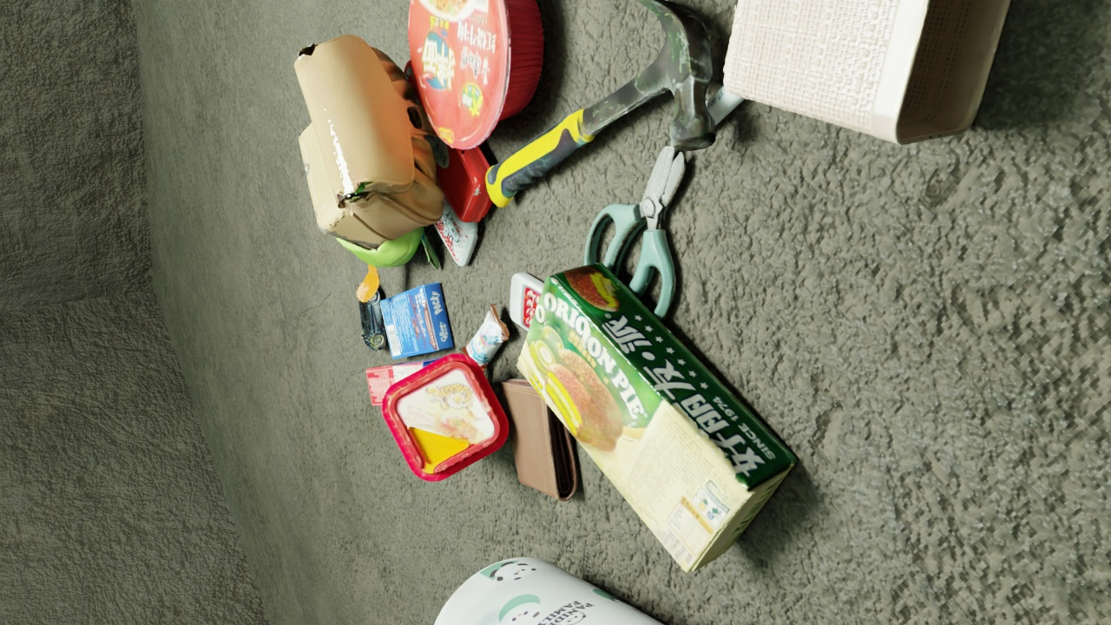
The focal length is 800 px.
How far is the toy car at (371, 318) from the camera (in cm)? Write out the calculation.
Edges: (379, 287), (382, 350)
Real size across the line of sight: about 9.3 cm
Apparent size = sqrt((382 - 379)^2 + (350 - 287)^2) = 63 px
Depth = focal length * real size / apparent size = 800 * 9.3 / 63 = 118.1 cm
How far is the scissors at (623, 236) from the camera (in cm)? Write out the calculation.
Edges: (670, 146), (655, 314)
Real size across the line of sight: about 14.0 cm
Apparent size = sqrt((670 - 655)^2 + (314 - 146)^2) = 169 px
Depth = focal length * real size / apparent size = 800 * 14.0 / 169 = 66.3 cm
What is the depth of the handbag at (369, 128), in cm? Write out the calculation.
Edges: (362, 38), (362, 246)
Real size across the line of sight: about 21.4 cm
Apparent size = 246 - 38 = 208 px
Depth = focal length * real size / apparent size = 800 * 21.4 / 208 = 82.3 cm
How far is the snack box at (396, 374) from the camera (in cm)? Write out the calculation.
Edges: (365, 370), (436, 360)
Real size across the line of sight: about 9.5 cm
Apparent size = sqrt((436 - 365)^2 + (370 - 360)^2) = 72 px
Depth = focal length * real size / apparent size = 800 * 9.5 / 72 = 105.6 cm
